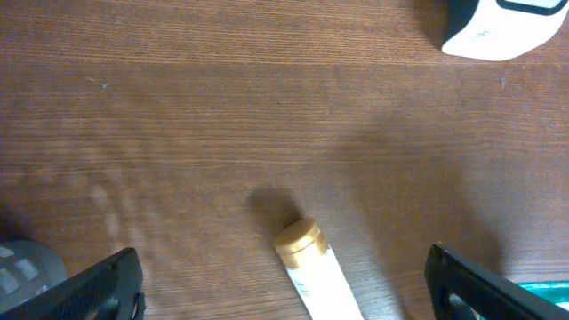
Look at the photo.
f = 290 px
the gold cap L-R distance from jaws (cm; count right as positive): +1.4
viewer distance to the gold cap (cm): 26.2
